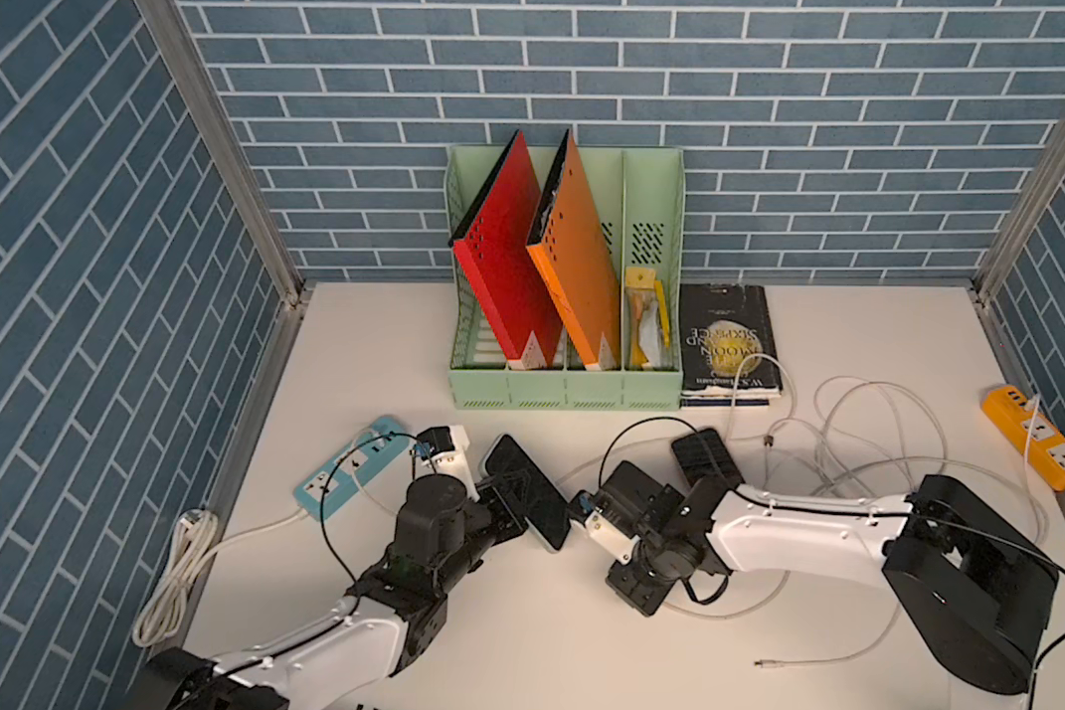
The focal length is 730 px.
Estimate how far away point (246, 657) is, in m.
0.490
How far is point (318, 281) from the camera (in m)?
1.256
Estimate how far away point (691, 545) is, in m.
0.660
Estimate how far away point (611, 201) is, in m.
1.096
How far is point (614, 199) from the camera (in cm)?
110.7
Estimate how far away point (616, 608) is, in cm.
88.6
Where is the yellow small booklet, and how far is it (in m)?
(649, 309), 1.150 m
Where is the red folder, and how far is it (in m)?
(490, 241), 0.885 m
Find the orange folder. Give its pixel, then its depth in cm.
(566, 244), 89.2 cm
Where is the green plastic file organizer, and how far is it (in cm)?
(636, 196), 109.0 cm
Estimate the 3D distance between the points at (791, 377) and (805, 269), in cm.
25.4
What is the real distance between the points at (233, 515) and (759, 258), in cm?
88.0
